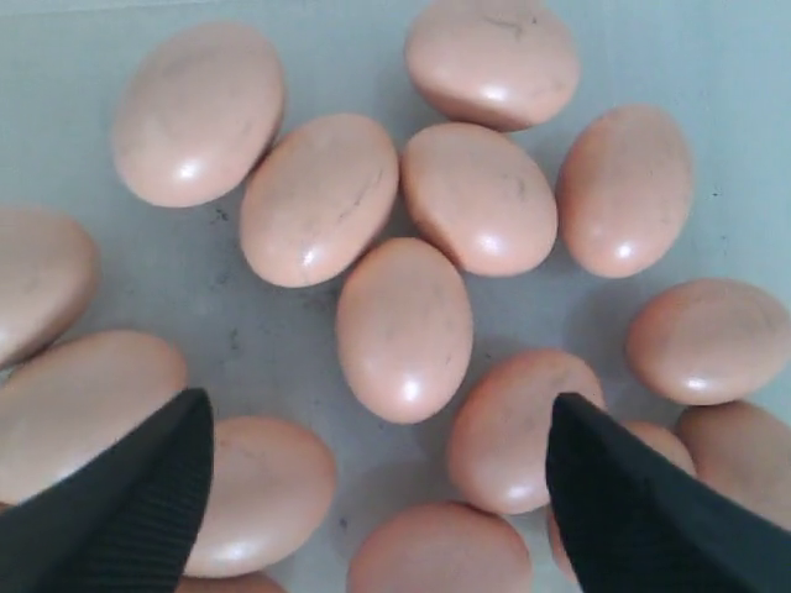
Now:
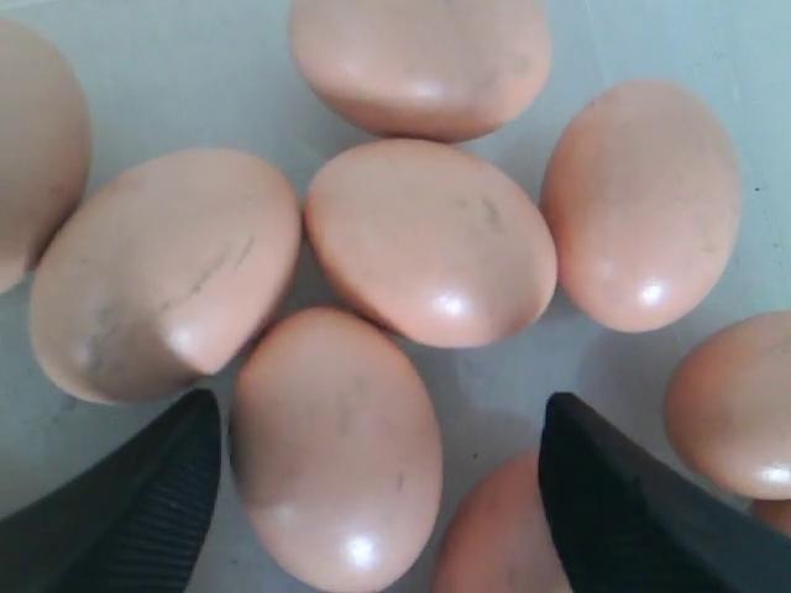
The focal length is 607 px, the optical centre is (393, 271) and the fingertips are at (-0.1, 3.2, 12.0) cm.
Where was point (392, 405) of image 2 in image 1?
[450, 303]
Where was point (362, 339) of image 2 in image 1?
[437, 261]
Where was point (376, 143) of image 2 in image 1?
[455, 126]
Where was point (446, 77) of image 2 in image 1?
[509, 87]
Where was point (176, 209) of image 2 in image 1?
[333, 152]
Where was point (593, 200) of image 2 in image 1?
[593, 183]
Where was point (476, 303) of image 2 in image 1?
[506, 246]
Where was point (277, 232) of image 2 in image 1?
[388, 178]
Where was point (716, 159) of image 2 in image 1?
[677, 163]
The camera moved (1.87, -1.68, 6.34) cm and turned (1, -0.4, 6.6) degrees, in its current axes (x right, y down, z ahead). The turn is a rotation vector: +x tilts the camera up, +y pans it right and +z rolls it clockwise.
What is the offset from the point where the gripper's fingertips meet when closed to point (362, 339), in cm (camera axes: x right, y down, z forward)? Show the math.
Same point in image 1: (437, 261)
Lens distortion: small
With the camera's turn undone = (437, 261) rotated by (-1, 0.4, -6.6) degrees = (440, 266)
Parallax in x = 440 - 362 = 78 px
Pixels from centre = 440 - 393 = 47 px
Depth = (focal length * move right - pixels from centre * move ahead) / parallax = (607 * 1.87 - 47 * 6.34) / 78 = (1135.09 - 297.98) / 78 = 837.11 / 78 = 10.7 cm
Right of the camera = (x - centre x) * depth / focal length = (362 - 393) * 10.7 / 607 = -0.5 cm
Down from the camera = (y - centre y) * depth / focal length = (339 - 271) * 10.7 / 607 = 1.2 cm
From the fingertips = (right, down, depth) - fingertips = (-0.5, 1.2, 10.7) - (-0.1, 3.2, 12.0) = (-0.4, -2.0, -1.3) cm
Between the fingers? no
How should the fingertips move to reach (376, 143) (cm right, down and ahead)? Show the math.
Same point in image 1: (455, 126)
Lens distortion: small
With the camera's turn undone = (455, 126) rotated by (-1, 0.4, -6.6) degrees = (443, 131)
Parallax in x = 443 - 376 = 67 px
Pixels from centre = 443 - 393 = 50 px
Depth = (focal length * move right - pixels from centre * move ahead) / parallax = (607 * 1.87 - 50 * 6.34) / 67 = (1135.09 - 317) / 67 = 818.09 / 67 = 12.2 cm
Right of the camera = (x - centre x) * depth / focal length = (376 - 393) * 12.2 / 607 = -0.3 cm
Down from the camera = (y - centre y) * depth / focal length = (143 - 271) * 12.2 / 607 = -2.6 cm
From the fingertips = (right, down, depth) - fingertips = (-0.3, -2.6, 12.2) - (-0.1, 3.2, 12.0) = (-0.2, -5.8, 0.2) cm
Between the fingers? no
